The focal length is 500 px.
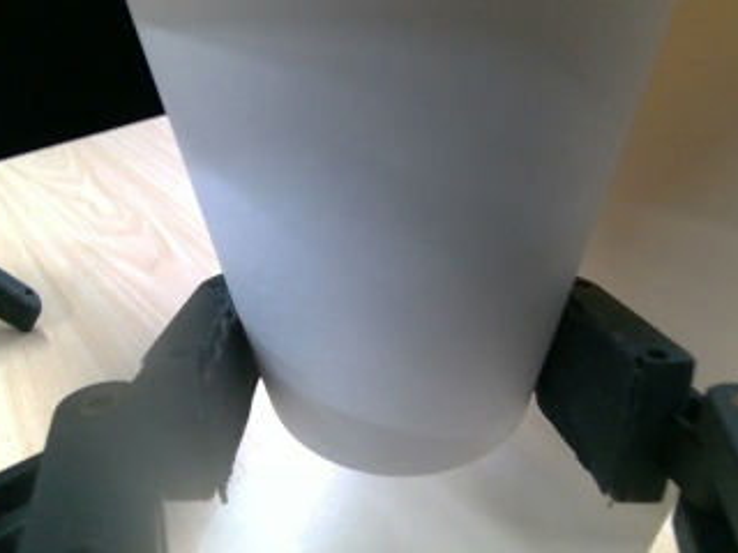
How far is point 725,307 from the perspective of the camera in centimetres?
11.2

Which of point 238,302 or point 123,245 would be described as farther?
point 123,245

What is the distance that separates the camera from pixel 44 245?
33.2 cm

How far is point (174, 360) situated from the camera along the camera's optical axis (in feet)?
0.232

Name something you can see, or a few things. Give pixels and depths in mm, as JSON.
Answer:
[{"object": "cup", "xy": [390, 231], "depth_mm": 55}]

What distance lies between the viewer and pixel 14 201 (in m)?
0.391

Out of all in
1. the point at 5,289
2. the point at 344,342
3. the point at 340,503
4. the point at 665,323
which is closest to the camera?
the point at 344,342

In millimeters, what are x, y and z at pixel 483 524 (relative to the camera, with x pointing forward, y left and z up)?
(159, -36, -78)

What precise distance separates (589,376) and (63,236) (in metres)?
0.364

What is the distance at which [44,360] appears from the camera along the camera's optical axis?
239 mm

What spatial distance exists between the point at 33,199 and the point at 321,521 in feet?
1.238

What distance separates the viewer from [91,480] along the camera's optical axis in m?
0.051

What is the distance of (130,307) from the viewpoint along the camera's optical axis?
0.271m

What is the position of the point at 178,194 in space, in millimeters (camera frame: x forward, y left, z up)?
(393, 152, 65)

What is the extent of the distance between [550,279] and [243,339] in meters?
0.051

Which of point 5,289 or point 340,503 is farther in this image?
point 5,289

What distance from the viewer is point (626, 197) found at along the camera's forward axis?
11.0 cm
